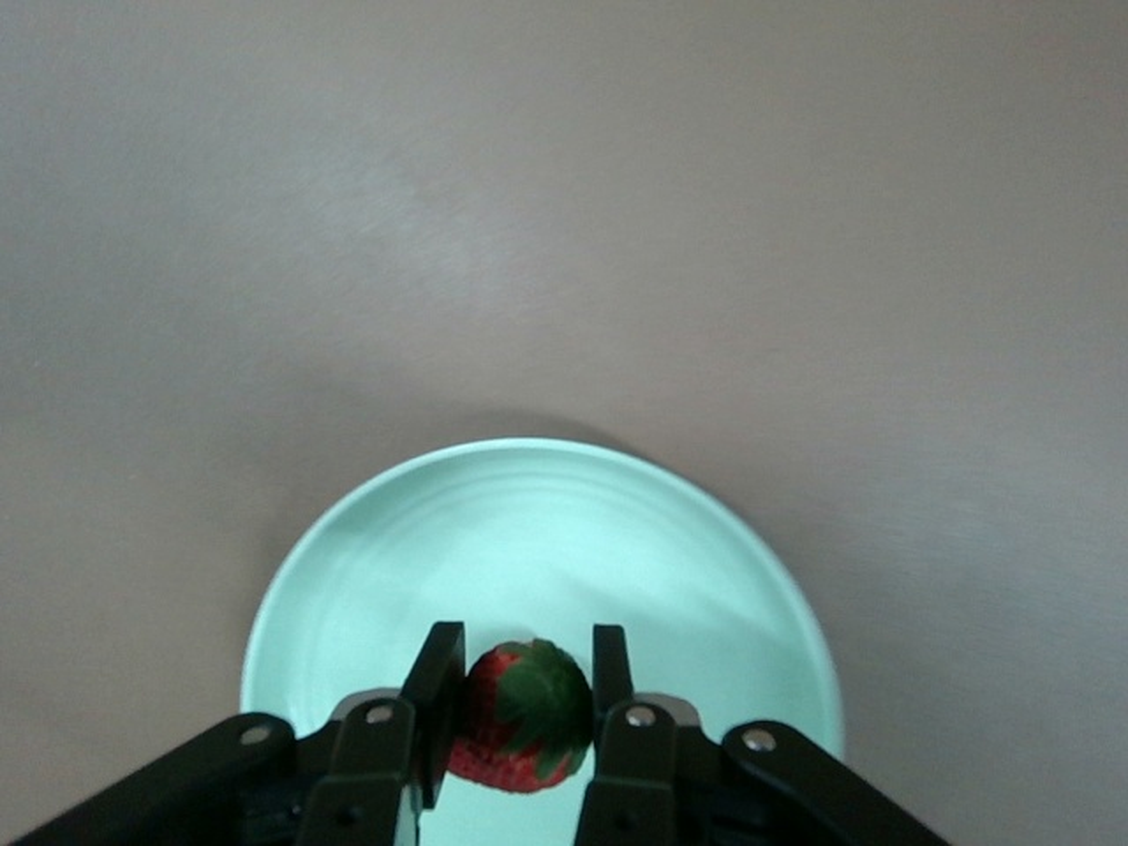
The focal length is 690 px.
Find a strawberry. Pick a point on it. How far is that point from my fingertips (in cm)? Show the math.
Where the fingertips would meet: pixel (526, 688), depth ≈ 16.4 cm
Strawberry: pixel (517, 714), depth ≈ 13.8 cm
Ahead = object depth - fingertip depth = 13.8 - 16.4 = -2.6 cm
Right of the fingertips ≈ 0.0 cm
Down from the fingertips ≈ -0.5 cm
Total distance = sqrt(ahead^2 + right^2 + down^2) = sqrt((-2.6)^2 + 0.0^2 + (-0.5)^2) = 2.6 cm
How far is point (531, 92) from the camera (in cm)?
23.1
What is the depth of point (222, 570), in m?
0.256
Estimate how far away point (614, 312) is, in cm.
23.5
